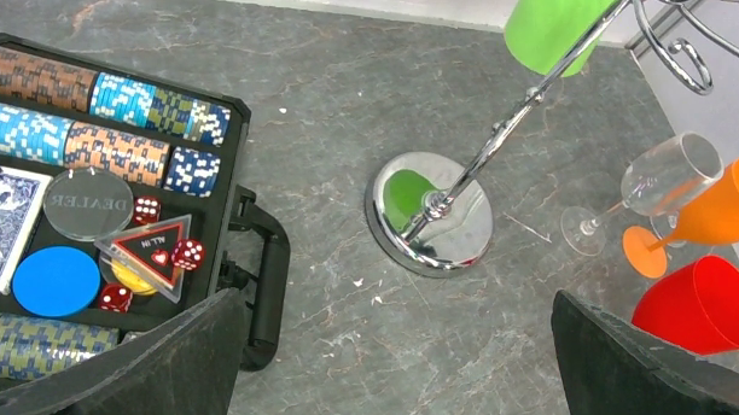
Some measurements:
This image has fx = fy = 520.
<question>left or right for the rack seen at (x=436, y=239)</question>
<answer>Looks like right.</answer>
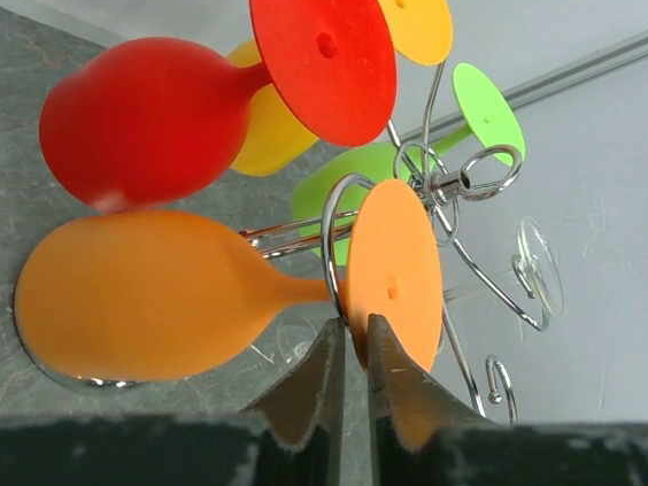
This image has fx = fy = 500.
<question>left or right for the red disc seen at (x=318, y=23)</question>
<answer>Looks like left.</answer>
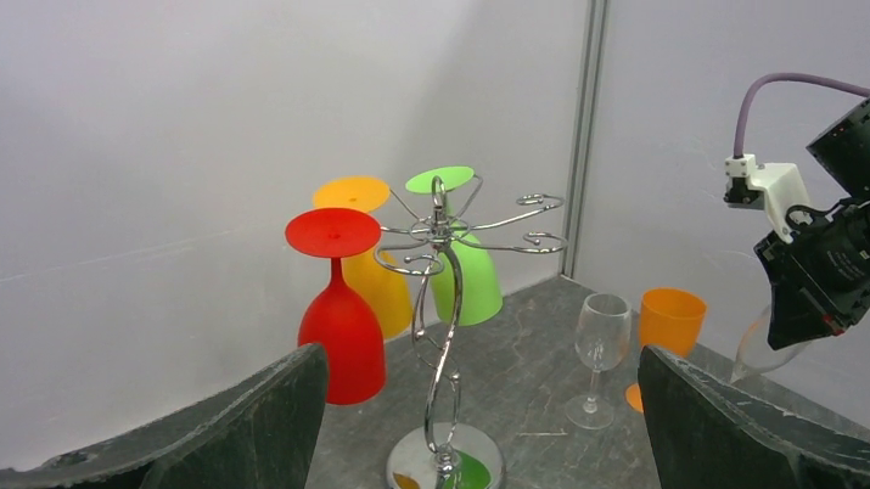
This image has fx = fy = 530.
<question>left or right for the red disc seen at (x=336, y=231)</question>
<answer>Looks like left.</answer>
